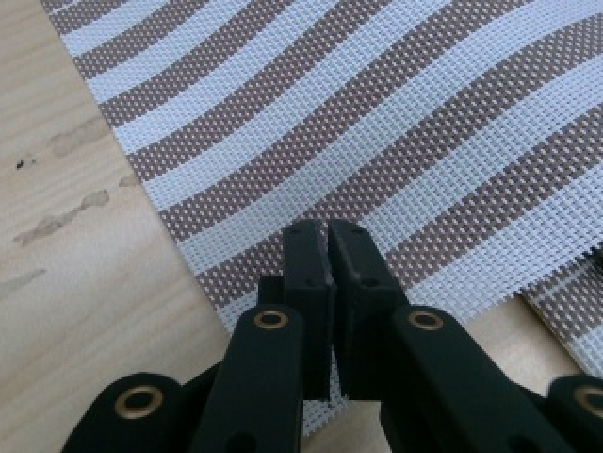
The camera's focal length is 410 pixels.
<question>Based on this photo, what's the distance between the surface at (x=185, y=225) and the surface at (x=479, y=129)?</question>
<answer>The actual distance between the surface at (x=185, y=225) and the surface at (x=479, y=129) is close to 8.2 cm.</answer>
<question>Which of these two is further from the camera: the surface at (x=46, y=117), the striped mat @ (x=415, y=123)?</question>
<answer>Between the surface at (x=46, y=117) and the striped mat @ (x=415, y=123), the more distant from the lens is the surface at (x=46, y=117).</answer>
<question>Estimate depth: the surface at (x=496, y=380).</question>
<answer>Along the camera's viewing axis, the surface at (x=496, y=380) is 5.5 cm out.</answer>
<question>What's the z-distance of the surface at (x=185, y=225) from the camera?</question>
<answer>The surface at (x=185, y=225) has a depth from the camera of 11.9 cm.</answer>
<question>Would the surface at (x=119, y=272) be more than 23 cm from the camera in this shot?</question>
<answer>no</answer>
